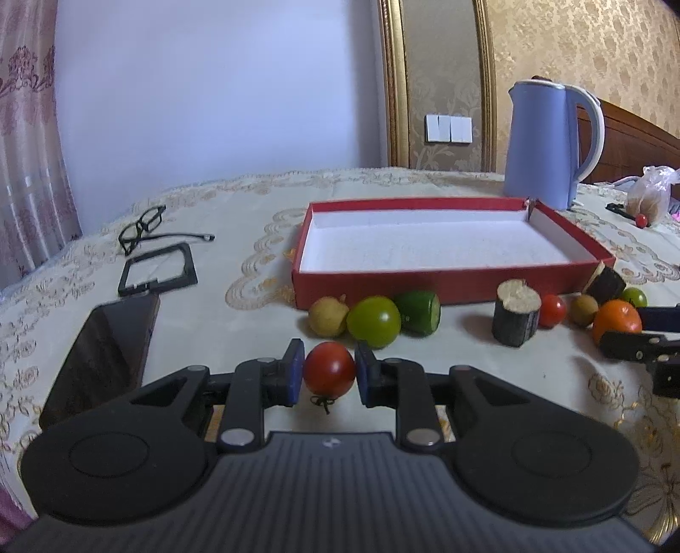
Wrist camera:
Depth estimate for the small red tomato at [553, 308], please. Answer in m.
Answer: 0.195
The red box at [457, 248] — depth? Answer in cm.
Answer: 32.9
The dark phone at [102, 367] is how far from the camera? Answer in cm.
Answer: 17.7
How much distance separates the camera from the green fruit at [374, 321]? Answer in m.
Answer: 0.197
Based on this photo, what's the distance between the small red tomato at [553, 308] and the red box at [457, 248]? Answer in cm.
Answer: 14.7
